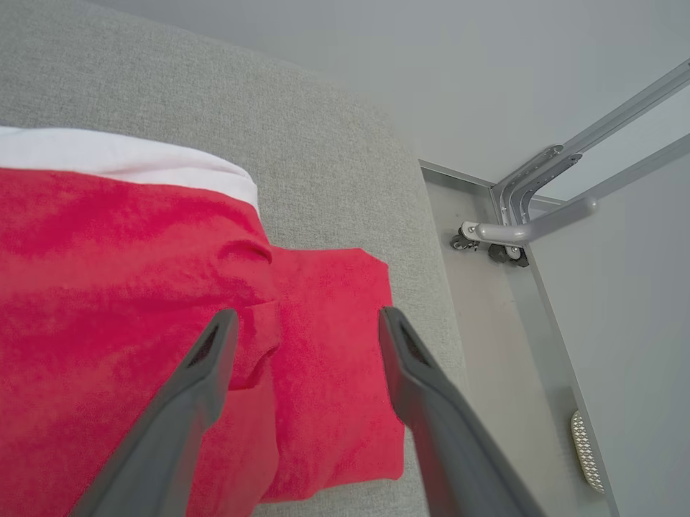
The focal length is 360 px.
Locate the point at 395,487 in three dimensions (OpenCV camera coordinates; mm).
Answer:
(31, 142, 223)

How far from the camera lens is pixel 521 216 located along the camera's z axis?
897 mm

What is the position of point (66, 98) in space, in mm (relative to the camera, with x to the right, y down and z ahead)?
(-176, -103, 200)

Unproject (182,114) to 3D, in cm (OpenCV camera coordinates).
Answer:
(-11.5, -10.3, 23.8)

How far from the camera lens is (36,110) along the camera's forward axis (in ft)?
0.616

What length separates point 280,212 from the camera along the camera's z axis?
0.251 meters

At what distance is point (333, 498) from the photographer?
20.3cm

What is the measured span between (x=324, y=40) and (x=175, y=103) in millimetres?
281

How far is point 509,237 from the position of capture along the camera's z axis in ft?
2.793

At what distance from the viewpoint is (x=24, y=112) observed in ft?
0.603

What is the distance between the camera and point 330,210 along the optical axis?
0.273 meters

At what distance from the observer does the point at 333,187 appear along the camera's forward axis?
282 millimetres

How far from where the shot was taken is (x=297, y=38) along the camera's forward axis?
1.419 feet
